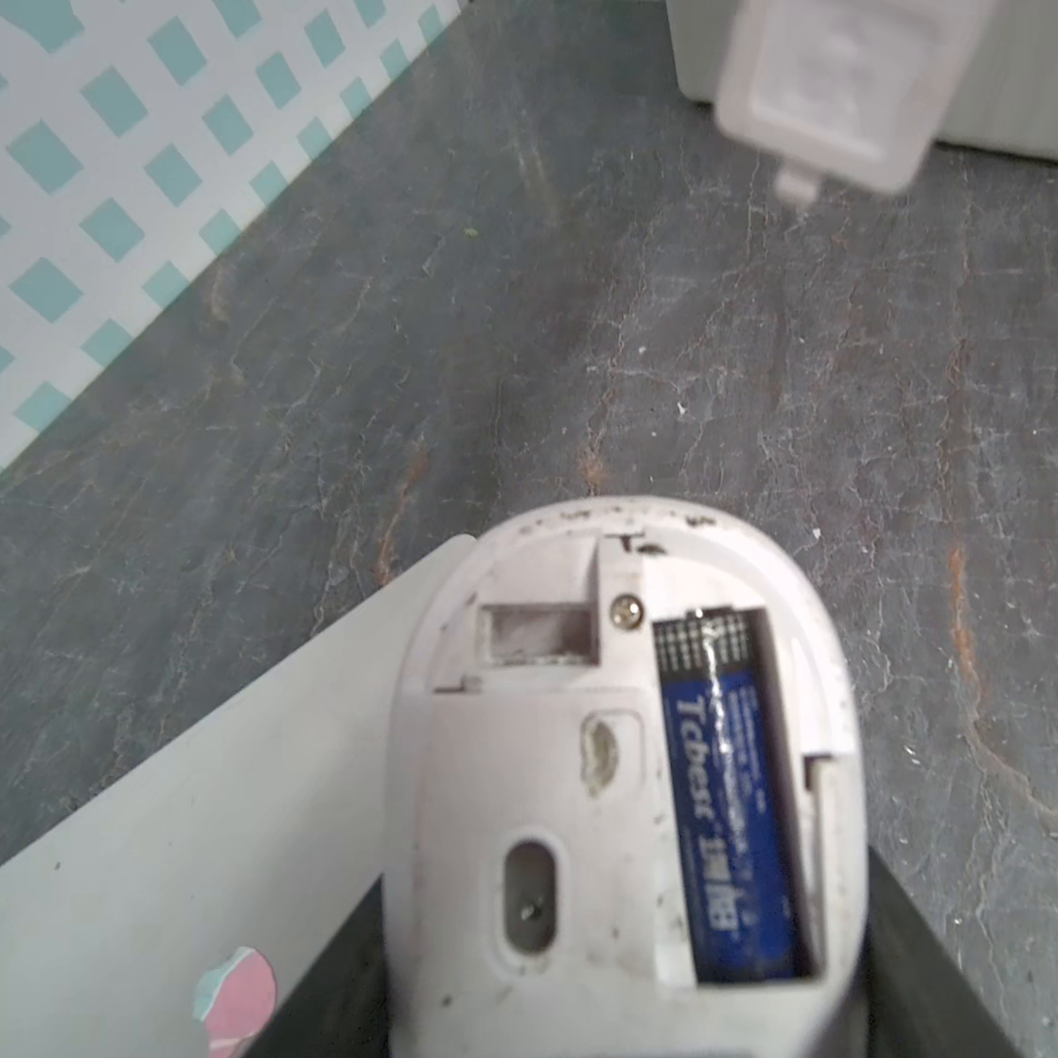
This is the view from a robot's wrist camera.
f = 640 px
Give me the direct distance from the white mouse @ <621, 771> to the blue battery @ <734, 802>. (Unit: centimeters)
1.3cm
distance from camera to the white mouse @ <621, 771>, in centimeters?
7.0cm
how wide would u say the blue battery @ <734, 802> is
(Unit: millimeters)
12mm
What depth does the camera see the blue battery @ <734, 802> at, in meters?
0.070m
